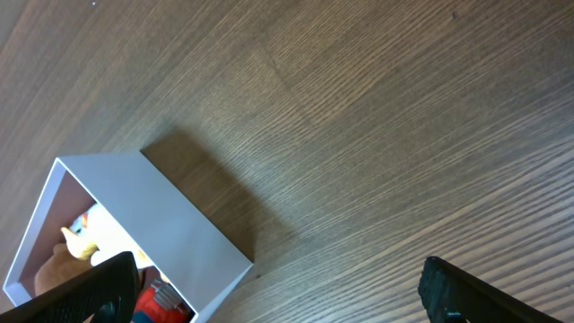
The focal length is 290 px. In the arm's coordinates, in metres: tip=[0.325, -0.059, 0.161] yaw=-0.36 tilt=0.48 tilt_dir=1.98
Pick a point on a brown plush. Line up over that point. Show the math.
Brown plush: at (63, 267)
Going straight down, the gripper lands at: (352, 182)
Error right in the picture ≈ -0.291 m
Error up in the picture ≈ -0.099 m
Picture right, in the arm's axes = (cos(yaw), sin(yaw)) = (cos(-0.36), sin(-0.36)) = (0.936, -0.352)
Picture up, in the arm's axes = (-sin(yaw), cos(yaw)) = (0.352, 0.936)
Move = error right · picture right + error up · picture up = -0.291 · (0.936, -0.352) + (-0.099) · (0.352, 0.936) = (-0.307, 0.010) m
New position = tip + move = (0.325, -0.059) + (-0.307, 0.010) = (0.018, -0.049) m
Length of the move = √((-0.307)² + 0.010²) = 0.307 m
Lined up before the move (within 0.02 m)? 0.307 ≥ 0.02, so no
